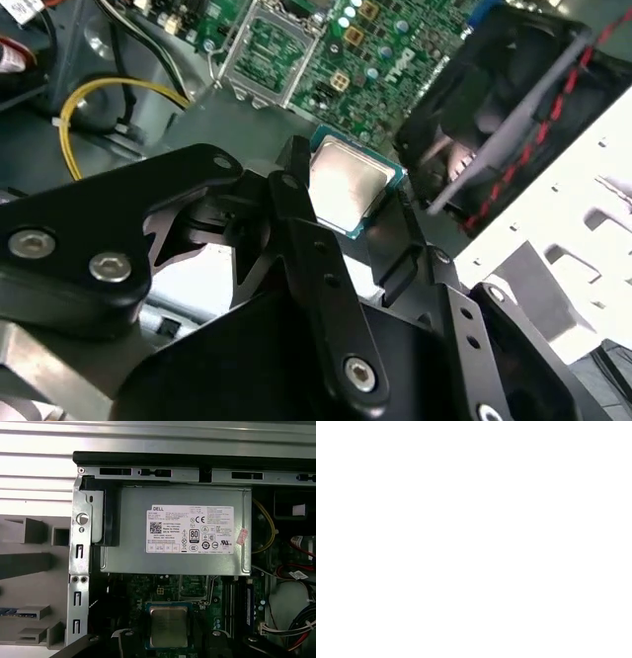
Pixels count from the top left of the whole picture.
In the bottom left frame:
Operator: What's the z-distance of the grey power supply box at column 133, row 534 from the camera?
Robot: I'd say 173 millimetres.
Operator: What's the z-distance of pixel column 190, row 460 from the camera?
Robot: I'd say 162 millimetres.
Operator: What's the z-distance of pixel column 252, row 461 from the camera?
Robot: I'd say 162 millimetres.
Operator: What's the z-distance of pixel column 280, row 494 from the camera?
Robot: I'd say 176 millimetres.
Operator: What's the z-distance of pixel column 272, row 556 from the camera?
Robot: I'd say 320 millimetres.
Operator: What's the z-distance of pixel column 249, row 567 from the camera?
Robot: I'd say 173 millimetres.
